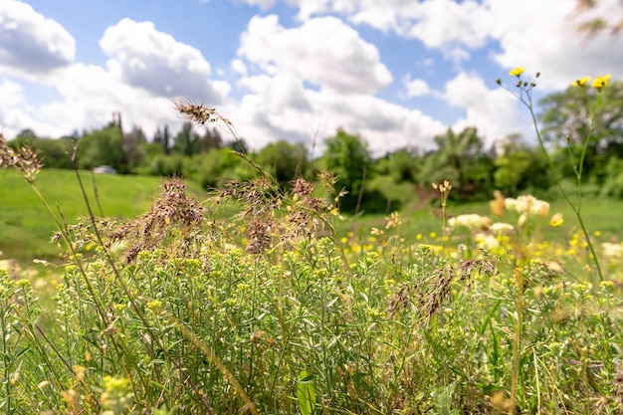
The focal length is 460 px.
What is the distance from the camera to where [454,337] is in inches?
81.2

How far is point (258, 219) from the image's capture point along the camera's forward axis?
6.76ft

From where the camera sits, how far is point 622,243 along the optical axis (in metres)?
6.21

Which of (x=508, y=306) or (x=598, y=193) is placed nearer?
(x=508, y=306)

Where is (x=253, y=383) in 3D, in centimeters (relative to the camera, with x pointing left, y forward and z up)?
(24, 189, -72)

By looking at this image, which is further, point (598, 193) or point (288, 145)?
point (288, 145)

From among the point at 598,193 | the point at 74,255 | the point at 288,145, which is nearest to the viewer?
the point at 74,255

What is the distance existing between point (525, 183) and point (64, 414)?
1831 inches

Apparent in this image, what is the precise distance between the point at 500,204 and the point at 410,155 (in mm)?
48073

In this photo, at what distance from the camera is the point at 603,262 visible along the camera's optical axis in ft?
20.1

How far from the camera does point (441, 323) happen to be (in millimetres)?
2369

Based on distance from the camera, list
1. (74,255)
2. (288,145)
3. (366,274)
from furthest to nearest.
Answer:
(288,145), (366,274), (74,255)

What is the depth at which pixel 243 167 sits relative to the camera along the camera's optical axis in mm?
46312

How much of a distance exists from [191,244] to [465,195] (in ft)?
145

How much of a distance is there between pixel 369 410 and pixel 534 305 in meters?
1.26

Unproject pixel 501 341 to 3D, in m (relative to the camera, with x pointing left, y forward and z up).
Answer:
(-1.09, 2.66, -0.77)

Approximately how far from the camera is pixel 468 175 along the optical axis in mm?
44125

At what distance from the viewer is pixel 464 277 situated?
1.64 metres

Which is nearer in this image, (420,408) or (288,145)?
(420,408)

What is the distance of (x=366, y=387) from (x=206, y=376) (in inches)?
25.6

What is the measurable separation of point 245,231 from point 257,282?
0.25 metres

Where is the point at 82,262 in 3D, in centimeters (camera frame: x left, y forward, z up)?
(115, 233, -28)

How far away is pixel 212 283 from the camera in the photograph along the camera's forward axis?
201 cm
